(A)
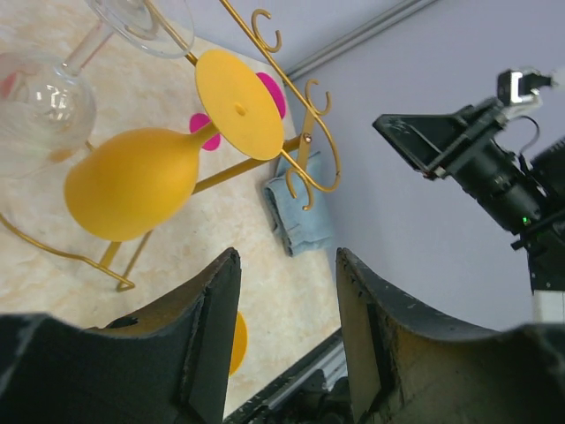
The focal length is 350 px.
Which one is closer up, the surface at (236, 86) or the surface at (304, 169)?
the surface at (236, 86)

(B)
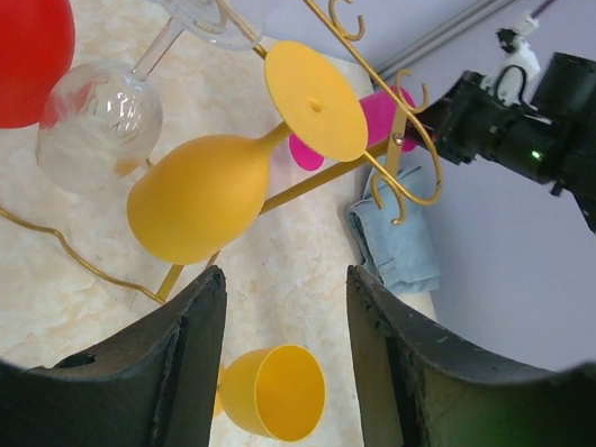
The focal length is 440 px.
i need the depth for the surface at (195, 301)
10.9 cm

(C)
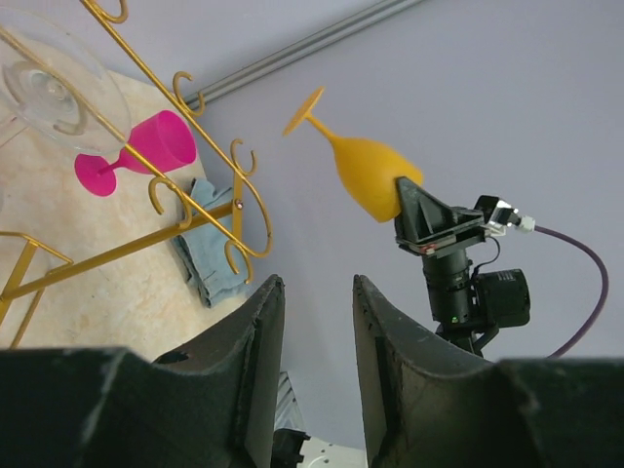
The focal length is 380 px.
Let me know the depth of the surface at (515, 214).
49.4 cm

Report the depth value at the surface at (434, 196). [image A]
78.1 cm

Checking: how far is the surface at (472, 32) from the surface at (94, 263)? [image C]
80.4 cm

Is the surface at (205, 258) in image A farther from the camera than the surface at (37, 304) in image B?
yep

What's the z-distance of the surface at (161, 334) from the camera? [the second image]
8.8 cm

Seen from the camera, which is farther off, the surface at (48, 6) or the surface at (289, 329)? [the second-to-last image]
the surface at (289, 329)

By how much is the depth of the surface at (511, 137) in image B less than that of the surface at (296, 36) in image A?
36.7 cm

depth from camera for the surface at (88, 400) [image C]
3.2 cm

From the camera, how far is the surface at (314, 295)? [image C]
92.3 cm

